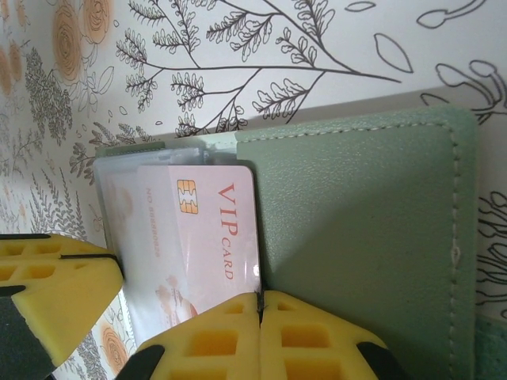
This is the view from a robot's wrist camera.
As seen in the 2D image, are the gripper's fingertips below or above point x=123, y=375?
above

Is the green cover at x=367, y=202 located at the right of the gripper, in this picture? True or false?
true

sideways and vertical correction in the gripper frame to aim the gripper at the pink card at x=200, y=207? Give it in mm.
left by 19 mm, up by 24 mm

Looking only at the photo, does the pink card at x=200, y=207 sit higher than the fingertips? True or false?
true

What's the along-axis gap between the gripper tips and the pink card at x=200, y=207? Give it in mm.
19 mm

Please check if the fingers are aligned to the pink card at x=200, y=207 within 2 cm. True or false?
false

